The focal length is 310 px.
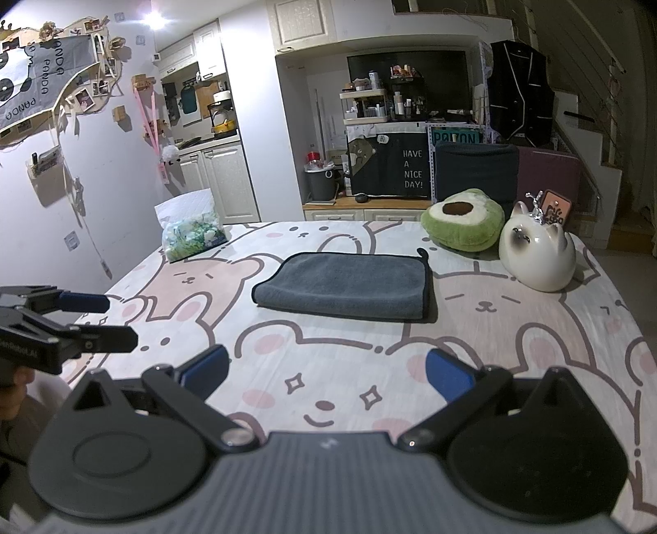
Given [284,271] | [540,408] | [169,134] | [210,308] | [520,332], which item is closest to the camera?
[540,408]

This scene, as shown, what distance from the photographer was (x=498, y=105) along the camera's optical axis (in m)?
1.507

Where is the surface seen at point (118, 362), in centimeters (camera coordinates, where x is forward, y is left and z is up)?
(45.1, 38.8, -15.3)

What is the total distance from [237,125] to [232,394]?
2.364 meters

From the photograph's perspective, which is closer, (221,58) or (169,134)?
(169,134)

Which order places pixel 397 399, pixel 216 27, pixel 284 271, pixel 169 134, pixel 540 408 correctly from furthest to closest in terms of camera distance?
pixel 216 27
pixel 169 134
pixel 284 271
pixel 397 399
pixel 540 408

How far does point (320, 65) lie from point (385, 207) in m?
1.362

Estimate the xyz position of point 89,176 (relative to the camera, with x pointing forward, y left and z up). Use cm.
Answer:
(82.2, 87.8, 37.6)

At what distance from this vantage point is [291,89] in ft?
6.778

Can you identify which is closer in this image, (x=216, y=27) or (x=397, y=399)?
(x=397, y=399)

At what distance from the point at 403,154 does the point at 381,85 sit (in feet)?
1.817

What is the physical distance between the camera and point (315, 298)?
1.629ft

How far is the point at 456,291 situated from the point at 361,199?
75.75 inches

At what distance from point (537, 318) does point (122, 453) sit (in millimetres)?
516

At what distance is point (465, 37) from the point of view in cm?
139.3

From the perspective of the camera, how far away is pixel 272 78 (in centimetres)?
188.4

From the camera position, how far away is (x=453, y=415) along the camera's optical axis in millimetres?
63

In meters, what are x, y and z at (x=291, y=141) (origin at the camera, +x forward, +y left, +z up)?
(2.173, 0.285, 1.060)

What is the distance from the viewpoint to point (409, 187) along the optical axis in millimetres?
2170

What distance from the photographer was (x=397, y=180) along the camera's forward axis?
2170 millimetres

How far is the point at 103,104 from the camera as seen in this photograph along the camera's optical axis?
2.602 feet

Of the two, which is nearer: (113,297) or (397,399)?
(397,399)

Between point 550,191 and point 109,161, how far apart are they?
4.487 feet
